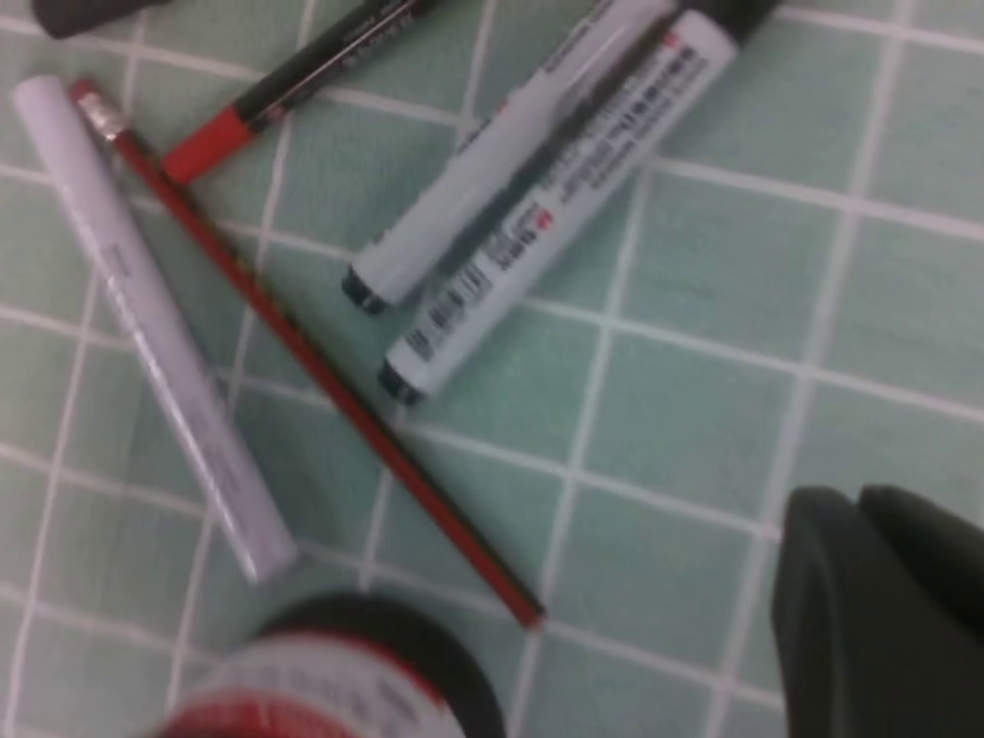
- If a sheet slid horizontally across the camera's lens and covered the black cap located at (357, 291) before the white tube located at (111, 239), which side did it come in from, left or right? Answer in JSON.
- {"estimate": "right"}
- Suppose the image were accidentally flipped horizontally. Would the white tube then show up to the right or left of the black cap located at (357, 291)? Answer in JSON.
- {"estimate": "right"}
